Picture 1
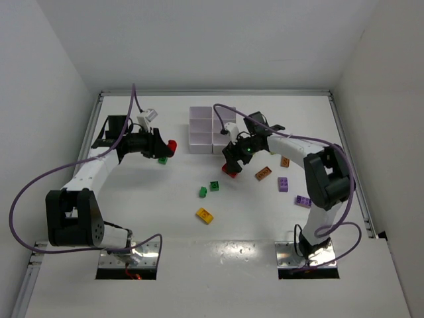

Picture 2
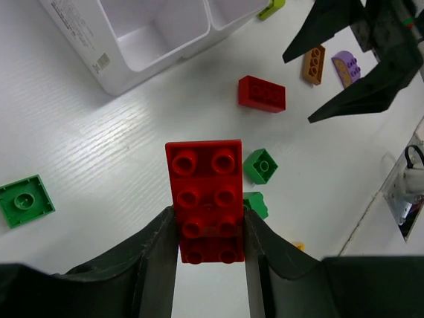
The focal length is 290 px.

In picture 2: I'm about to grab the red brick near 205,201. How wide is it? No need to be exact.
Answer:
About 3 cm.
